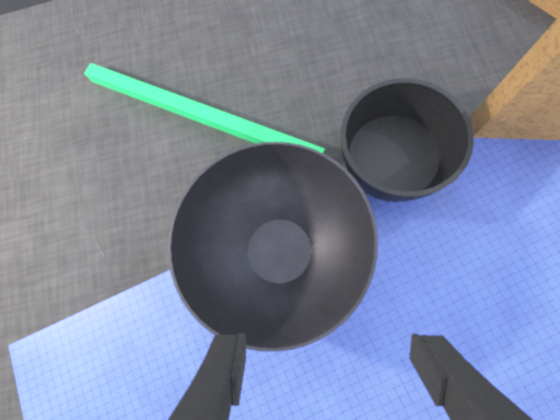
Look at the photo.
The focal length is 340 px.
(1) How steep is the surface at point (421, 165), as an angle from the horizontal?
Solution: Roughly 0°.
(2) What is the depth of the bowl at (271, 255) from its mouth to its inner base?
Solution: Roughly 7cm.
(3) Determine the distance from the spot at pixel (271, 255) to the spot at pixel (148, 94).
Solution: Roughly 22cm.
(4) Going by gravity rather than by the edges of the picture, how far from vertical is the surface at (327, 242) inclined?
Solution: Roughly 49°.
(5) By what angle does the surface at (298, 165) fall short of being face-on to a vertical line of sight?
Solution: Roughly 67°.
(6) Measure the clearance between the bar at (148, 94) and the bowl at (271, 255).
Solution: Roughly 3cm.
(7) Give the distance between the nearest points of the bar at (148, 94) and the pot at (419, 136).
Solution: Roughly 2cm.
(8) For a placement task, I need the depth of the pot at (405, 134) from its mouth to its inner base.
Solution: Roughly 5cm.
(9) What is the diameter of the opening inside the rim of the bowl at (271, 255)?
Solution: Roughly 15cm.
